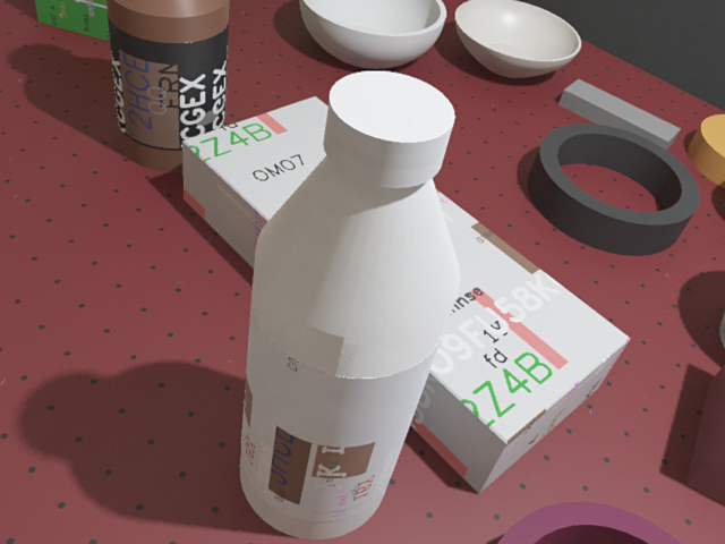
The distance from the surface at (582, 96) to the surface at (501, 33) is 98 mm.
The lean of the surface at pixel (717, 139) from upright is 90°.
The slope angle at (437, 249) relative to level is 64°.
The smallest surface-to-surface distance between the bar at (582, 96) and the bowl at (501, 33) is 14 mm.
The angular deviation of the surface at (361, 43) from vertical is 9°.
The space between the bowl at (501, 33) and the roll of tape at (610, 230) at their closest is 66 mm.
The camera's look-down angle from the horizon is 44°.
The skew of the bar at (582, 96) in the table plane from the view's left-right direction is 38°.
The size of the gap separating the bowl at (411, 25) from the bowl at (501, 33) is 10 mm.
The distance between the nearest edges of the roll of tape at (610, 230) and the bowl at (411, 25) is 112 mm.
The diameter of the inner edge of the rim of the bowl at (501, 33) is 92 mm.
